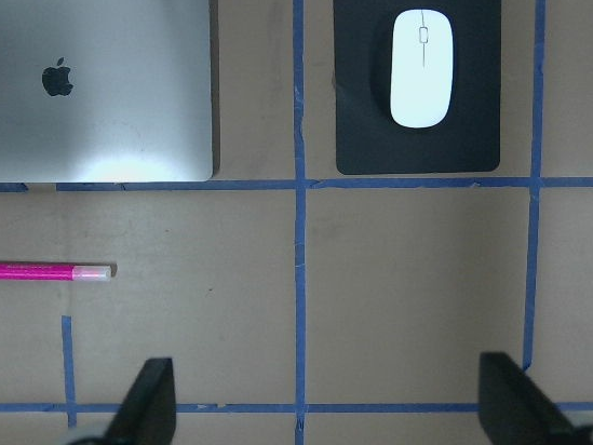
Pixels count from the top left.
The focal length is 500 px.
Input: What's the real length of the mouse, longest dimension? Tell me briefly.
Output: Around 113 mm, longest side.
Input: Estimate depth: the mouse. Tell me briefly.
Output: I'd say 479 mm.
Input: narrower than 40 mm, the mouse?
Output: no
